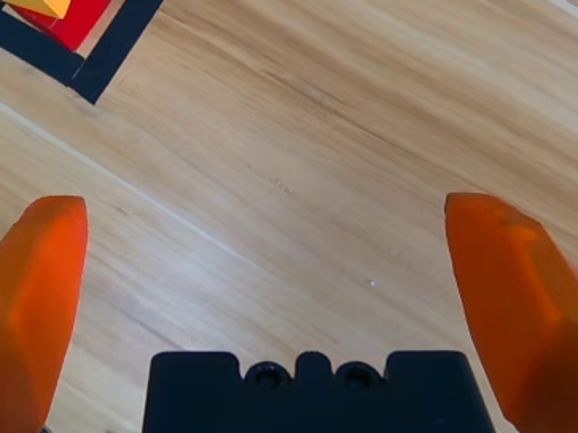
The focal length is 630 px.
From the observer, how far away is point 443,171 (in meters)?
0.351

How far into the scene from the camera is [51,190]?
1.141 feet

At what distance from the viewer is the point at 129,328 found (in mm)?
345

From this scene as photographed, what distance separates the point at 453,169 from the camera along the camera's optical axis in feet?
1.154

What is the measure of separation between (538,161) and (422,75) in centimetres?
7.9

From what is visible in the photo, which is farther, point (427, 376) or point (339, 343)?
point (339, 343)

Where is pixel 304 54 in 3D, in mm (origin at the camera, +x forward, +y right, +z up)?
(354, 9, 92)

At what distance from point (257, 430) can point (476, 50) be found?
12.71 inches

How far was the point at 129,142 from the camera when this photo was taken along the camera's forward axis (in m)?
0.350

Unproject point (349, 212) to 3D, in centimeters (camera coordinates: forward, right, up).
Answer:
(35.0, 3.3, 0.3)

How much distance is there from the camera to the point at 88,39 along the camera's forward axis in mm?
353

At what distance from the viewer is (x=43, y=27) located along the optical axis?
0.327 meters

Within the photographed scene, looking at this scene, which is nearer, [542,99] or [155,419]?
[155,419]

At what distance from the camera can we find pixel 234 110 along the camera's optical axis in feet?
1.154

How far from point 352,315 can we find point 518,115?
0.473 feet

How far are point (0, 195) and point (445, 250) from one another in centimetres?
25.3

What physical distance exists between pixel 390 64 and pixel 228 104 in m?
0.095

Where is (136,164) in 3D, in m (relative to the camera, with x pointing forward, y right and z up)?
(0.349, -0.087, 0.030)

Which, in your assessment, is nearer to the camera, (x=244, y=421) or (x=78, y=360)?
(x=244, y=421)

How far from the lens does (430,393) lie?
81 mm

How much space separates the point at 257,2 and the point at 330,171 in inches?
4.21
